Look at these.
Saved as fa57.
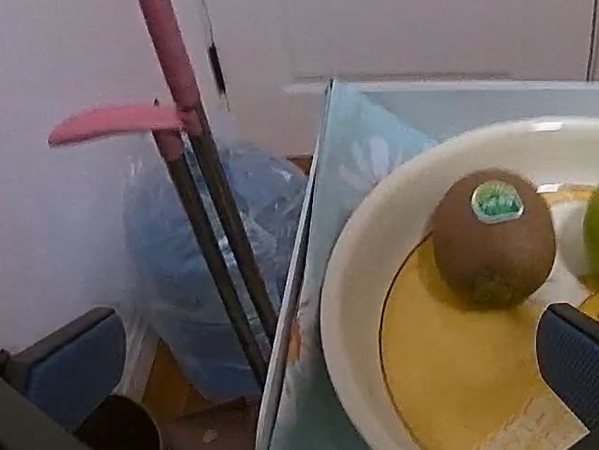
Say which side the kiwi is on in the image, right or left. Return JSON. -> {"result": "right"}
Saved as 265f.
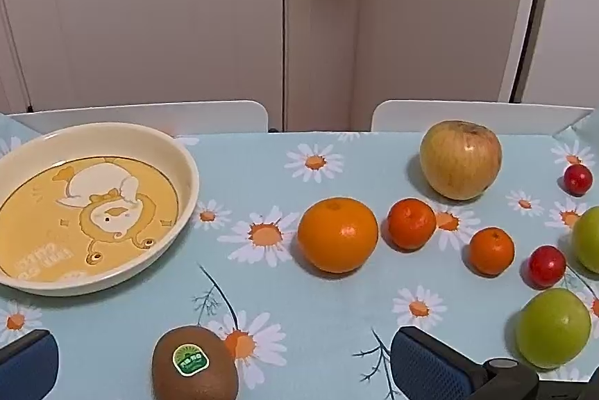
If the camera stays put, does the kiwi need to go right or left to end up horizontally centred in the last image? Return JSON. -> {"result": "right"}
